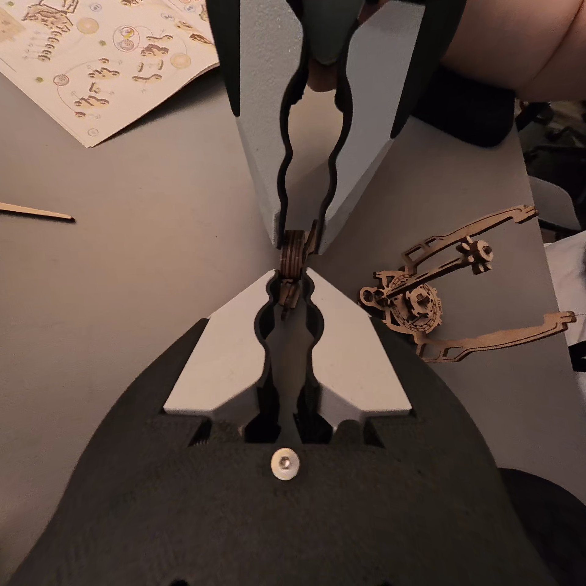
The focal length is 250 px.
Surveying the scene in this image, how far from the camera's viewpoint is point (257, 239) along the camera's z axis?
0.563ft

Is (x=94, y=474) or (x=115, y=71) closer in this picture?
(x=94, y=474)

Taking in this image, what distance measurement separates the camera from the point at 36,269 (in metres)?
0.136

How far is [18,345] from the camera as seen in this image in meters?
0.124

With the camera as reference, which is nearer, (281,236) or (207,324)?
(207,324)

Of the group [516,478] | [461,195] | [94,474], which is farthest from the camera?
[461,195]

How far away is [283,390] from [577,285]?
346 millimetres

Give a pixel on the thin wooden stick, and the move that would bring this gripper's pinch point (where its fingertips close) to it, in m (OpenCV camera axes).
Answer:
(35,213), offset (-0.149, -0.032, -0.010)

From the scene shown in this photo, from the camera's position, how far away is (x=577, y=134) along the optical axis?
153.6 centimetres

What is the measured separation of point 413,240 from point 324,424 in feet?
0.504

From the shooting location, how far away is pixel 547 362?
0.189 metres

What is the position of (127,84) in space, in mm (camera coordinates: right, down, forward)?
(-123, -155, 183)

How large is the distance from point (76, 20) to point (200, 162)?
5.80 inches

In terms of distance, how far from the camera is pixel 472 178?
0.788 feet

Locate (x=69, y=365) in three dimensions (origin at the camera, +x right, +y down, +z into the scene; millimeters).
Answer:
(-114, 37, 126)

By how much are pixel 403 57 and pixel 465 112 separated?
21.5 centimetres

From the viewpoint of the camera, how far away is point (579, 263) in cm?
28.1

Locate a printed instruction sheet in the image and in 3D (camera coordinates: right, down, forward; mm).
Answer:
(95, 63), at (-147, -170, 183)

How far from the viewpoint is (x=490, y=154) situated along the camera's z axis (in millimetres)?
257
